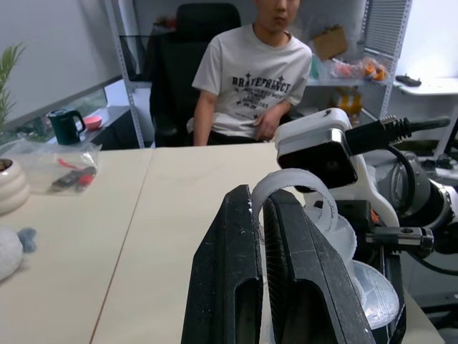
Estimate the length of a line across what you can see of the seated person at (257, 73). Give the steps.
Real size: about 45.7 cm
Edge pixels: (196, 73), (308, 73)
Size in pixels = 308 - 196 = 112 px
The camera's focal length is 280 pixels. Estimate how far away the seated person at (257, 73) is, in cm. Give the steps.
Distance from the camera = focal length * real size / size in pixels = 280 * 45.7 / 112 = 114.2 cm
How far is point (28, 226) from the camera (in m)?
0.451
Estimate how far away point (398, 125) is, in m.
0.161
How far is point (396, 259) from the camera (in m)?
0.166
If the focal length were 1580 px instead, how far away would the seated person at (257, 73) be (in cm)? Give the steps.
Distance from the camera = focal length * real size / size in pixels = 1580 * 45.7 / 112 = 644.7 cm
